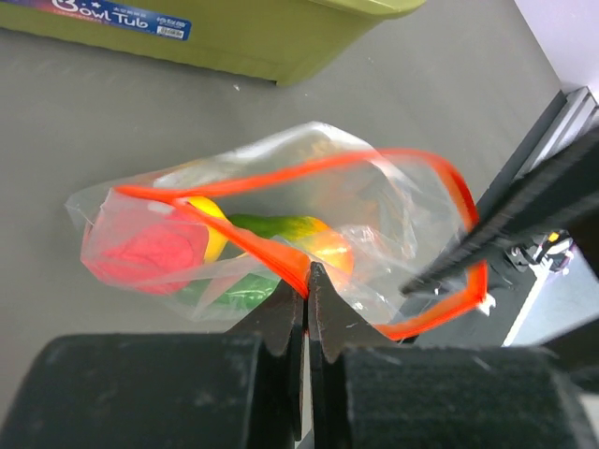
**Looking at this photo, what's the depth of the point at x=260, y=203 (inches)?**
13 inches

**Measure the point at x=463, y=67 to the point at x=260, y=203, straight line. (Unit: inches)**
15 inches

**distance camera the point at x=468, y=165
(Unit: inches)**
20 inches

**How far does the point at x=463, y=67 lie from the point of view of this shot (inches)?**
21 inches

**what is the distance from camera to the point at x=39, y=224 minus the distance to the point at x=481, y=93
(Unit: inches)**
-10 inches

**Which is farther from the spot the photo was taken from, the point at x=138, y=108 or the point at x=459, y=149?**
the point at x=459, y=149

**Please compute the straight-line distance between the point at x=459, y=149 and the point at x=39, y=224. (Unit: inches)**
19 inches

